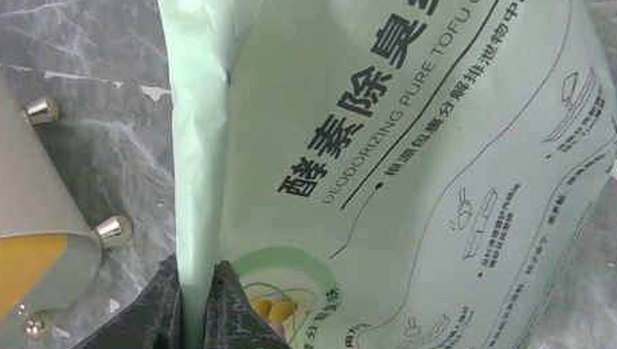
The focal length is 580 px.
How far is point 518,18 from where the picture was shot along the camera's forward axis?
166 mm

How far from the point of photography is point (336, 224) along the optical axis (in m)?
0.17

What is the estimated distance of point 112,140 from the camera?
0.45m

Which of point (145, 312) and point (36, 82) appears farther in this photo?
point (36, 82)

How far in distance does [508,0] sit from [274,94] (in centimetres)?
6.9

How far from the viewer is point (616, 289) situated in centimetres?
31.1

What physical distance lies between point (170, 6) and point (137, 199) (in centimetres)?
35.5

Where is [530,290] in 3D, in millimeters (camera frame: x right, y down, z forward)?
(84, 45, 235)

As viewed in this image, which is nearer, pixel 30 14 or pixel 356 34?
pixel 356 34

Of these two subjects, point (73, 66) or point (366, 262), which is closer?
point (366, 262)

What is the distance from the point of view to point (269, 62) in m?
0.13

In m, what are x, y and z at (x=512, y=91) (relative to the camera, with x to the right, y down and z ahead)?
(0.058, -0.024, 0.177)

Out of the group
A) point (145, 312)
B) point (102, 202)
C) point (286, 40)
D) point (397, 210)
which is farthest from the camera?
point (102, 202)

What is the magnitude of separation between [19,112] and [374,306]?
0.34 metres

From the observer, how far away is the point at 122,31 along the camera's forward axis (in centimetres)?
44.1

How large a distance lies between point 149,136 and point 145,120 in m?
0.01

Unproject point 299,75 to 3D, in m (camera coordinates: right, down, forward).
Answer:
(-0.003, -0.023, 0.140)

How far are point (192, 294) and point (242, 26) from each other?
0.05 m

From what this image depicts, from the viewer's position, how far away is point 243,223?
0.15 m

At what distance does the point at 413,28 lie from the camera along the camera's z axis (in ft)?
0.49

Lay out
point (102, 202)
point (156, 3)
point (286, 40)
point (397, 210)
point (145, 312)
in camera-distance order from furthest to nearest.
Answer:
point (102, 202) > point (156, 3) > point (397, 210) > point (286, 40) > point (145, 312)

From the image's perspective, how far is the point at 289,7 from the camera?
0.13m

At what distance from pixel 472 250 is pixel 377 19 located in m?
0.10
